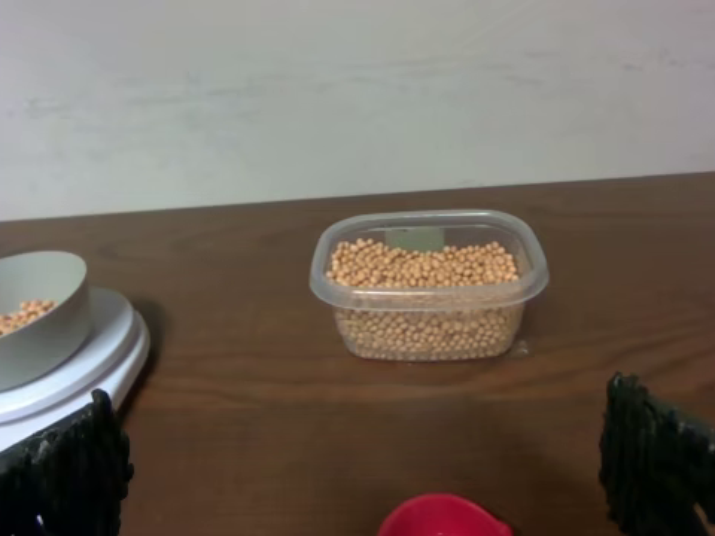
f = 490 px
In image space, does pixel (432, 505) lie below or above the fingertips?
below
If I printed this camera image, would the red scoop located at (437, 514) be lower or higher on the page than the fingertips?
lower
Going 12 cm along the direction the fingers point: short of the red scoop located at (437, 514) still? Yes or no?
no
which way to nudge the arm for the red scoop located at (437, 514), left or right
right
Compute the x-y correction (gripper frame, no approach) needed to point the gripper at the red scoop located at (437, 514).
right 3.8 cm, down 12.2 cm
